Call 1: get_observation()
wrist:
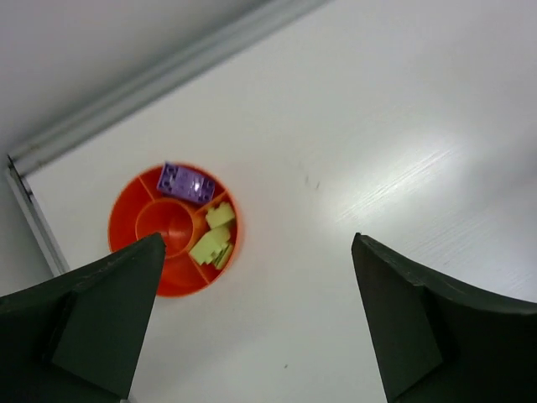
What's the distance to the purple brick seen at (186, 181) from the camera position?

The camera's distance to the purple brick seen at (186, 181) comes out to 367 mm.

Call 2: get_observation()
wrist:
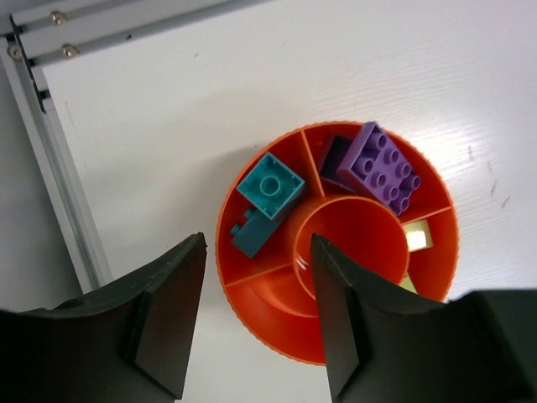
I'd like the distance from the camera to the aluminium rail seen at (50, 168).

From the viewpoint of this photo, the aluminium rail seen at (50, 168) is 297 mm away.

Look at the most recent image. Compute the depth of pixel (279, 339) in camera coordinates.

The distance between the lens and pixel (279, 339) is 210 mm.

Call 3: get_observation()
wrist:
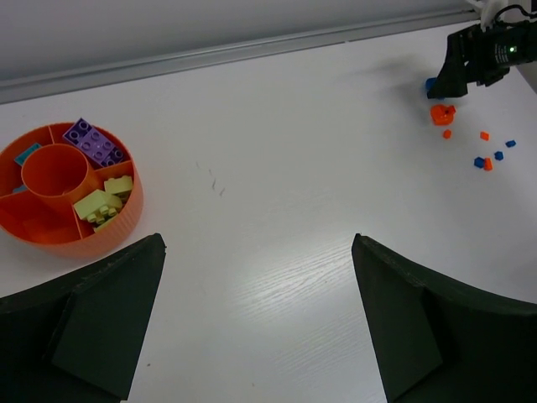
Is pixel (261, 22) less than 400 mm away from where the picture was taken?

no

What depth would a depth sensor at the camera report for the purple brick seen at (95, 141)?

From where the picture was taken, the purple brick seen at (95, 141) is about 380 mm away.

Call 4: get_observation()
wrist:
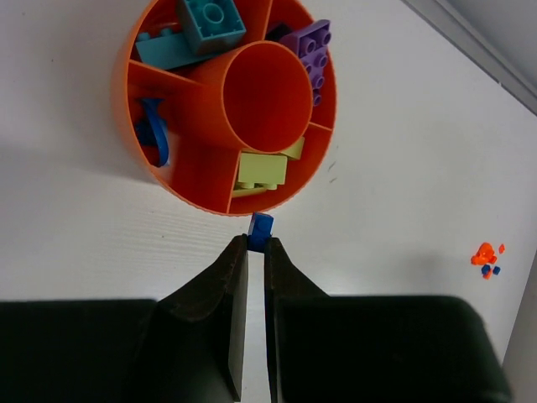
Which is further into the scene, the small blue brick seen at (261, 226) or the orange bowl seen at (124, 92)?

Of the small blue brick seen at (261, 226) and the orange bowl seen at (124, 92), the camera is farther from the orange bowl.

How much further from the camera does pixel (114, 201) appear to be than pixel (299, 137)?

The range offset of pixel (114, 201) beyond pixel (299, 137) is 58 mm.

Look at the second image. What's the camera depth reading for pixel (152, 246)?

In camera coordinates, pixel (152, 246) has a depth of 286 mm.

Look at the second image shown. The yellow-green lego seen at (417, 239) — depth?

Seen from the camera, the yellow-green lego seen at (417, 239) lies at a depth of 219 mm.

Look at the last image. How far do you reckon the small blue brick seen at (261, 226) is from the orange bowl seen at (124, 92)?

In the real scene, the small blue brick seen at (261, 226) and the orange bowl seen at (124, 92) are separated by 101 mm, point to point.

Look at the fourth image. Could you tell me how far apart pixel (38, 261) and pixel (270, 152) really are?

The real-world distance between pixel (38, 261) and pixel (270, 152) is approximately 193 mm.

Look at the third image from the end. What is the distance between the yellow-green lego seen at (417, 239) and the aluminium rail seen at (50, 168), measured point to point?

Straight-line distance, the yellow-green lego seen at (417, 239) to the aluminium rail seen at (50, 168): 314 mm.

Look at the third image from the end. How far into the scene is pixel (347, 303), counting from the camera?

Along the camera's viewing axis, pixel (347, 303) is 83 mm out.

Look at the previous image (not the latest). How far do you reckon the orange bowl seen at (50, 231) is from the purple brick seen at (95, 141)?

The actual distance between the orange bowl seen at (50, 231) and the purple brick seen at (95, 141) is close to 125 mm.

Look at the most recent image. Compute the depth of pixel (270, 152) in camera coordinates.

The distance between the lens and pixel (270, 152) is 195 mm.

